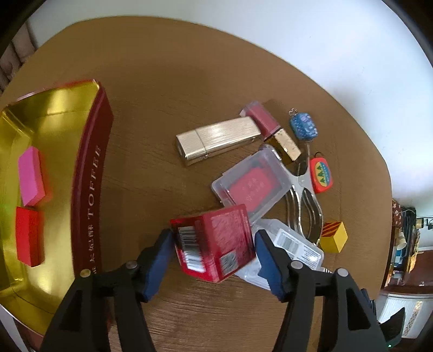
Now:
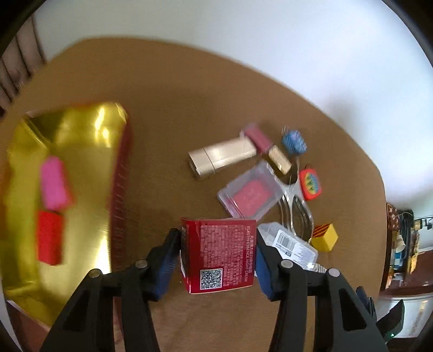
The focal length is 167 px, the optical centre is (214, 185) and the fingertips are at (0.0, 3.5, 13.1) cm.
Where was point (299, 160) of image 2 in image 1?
[309, 146]
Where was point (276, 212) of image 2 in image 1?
[282, 207]
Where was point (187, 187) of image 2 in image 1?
[175, 176]
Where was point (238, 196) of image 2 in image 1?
[236, 187]
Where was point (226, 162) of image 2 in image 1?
[221, 145]
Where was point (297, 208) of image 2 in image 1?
[306, 203]
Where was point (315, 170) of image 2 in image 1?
[326, 160]
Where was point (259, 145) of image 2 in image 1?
[263, 127]
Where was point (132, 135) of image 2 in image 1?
[112, 117]
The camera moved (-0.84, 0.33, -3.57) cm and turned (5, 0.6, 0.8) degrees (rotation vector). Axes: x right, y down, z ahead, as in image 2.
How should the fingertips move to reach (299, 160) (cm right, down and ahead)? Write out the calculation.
Match in image 1: (309, 146)
Lens distortion: too large to triangulate
Estimated depth ≈ 24.3 cm
Right of the camera ≈ 13.7 cm
Down from the camera ≈ -4.1 cm
Offset = (right, down, depth) - fingertips = (13.7, -4.1, 24.3) - (0.0, 3.5, 13.1) = (13.7, -7.6, 11.2) cm
Between the fingers? no
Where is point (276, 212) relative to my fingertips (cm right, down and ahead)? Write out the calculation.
Match in image 1: (282, 207)
Lens distortion: small
Corrected for the turn = (282, 207) rotated by (-5, -0.6, -0.8) degrees = (281, 221)
Disparity in y = 221 - 212 = 9 px, too small to triangulate
Estimated depth ≈ 20.5 cm
Right of the camera ≈ 8.0 cm
Down from the camera ≈ 3.5 cm
Offset = (right, down, depth) - fingertips = (8.0, 3.5, 20.5) - (0.0, 3.5, 13.1) = (8.0, 0.0, 7.4) cm
Between the fingers? no
